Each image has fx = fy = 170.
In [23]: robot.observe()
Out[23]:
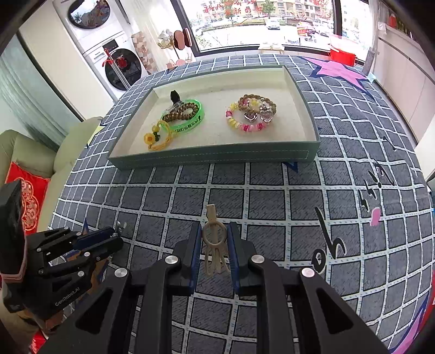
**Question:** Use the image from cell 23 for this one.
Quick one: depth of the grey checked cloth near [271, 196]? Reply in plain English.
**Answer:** Estimated at 6.5 inches.

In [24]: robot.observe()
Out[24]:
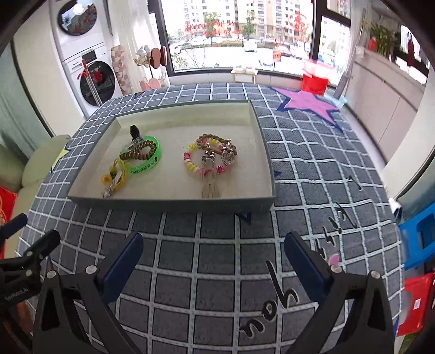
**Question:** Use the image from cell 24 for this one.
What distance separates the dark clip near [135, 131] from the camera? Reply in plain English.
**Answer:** Looks like 10.0 inches.

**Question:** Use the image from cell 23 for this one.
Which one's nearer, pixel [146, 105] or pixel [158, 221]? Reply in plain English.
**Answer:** It looks like pixel [158, 221] is nearer.

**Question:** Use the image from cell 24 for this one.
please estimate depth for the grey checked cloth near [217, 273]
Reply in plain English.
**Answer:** I'd estimate 5.9 inches.

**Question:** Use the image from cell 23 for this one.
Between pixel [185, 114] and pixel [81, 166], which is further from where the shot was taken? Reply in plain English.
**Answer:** That's pixel [81, 166].

